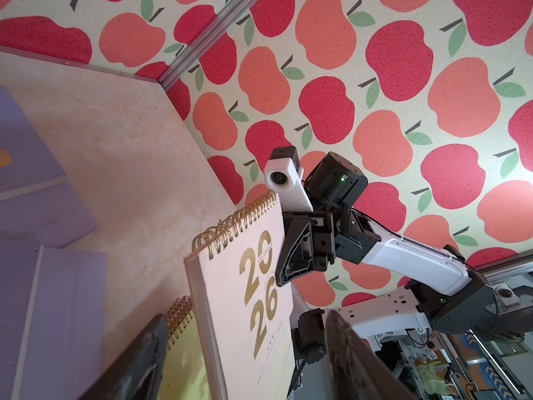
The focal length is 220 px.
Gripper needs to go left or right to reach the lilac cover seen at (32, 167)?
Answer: left
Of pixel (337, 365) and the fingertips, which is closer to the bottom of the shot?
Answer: pixel (337, 365)
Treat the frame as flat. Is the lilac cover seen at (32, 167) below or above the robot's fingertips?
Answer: above
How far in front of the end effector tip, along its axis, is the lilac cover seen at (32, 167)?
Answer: approximately 207 millimetres
